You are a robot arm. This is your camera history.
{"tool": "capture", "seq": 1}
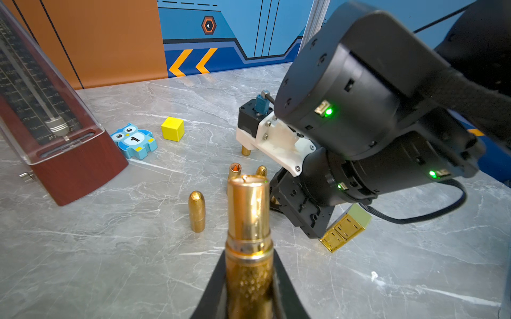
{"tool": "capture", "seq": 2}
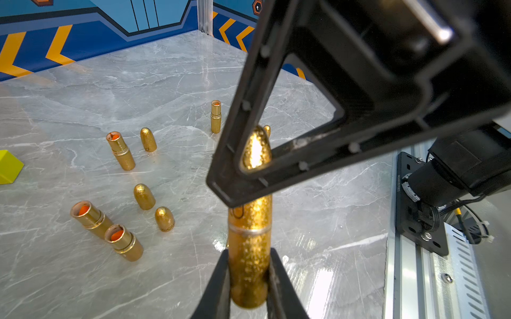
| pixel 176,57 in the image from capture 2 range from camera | 50.5 cm. |
